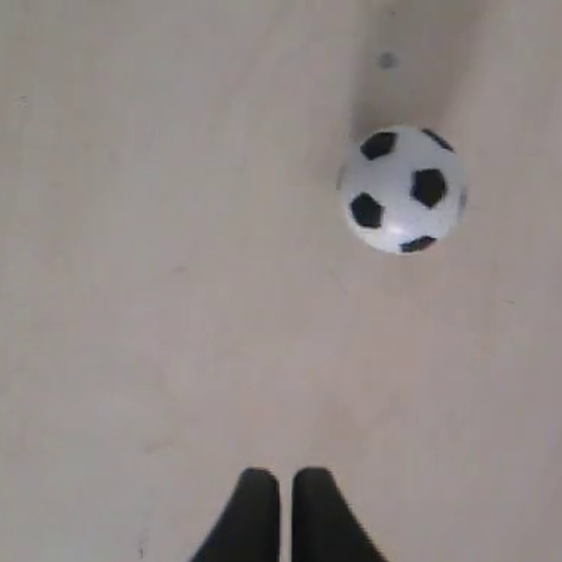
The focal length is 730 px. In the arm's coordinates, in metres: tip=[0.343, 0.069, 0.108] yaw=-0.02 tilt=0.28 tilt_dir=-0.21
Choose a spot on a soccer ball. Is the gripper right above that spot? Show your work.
Soccer ball: pixel (405, 194)
Where the gripper would land: (190, 290)
Offset right in the image ≈ 0.050 m
Offset up in the image ≈ 0.034 m
Image right, in the arm's axes = (cos(yaw), sin(yaw)) = (cos(-0.02), sin(-0.02)) = (1.000, -0.020)
Image up, in the arm's axes = (-sin(yaw), cos(yaw)) = (0.020, 1.000)
Move = offset right × image right + offset up × image up = 0.050 × (1.000, -0.020) + 0.034 × (0.020, 1.000) = (0.051, 0.033) m
New position = tip + move = (0.343, 0.069) + (0.051, 0.033) = (0.394, 0.102) m
Length of the move = √(0.051² + 0.033²) = 0.061 m
Lined up (within 0.02 m)? 0.061 ≥ 0.02, so no
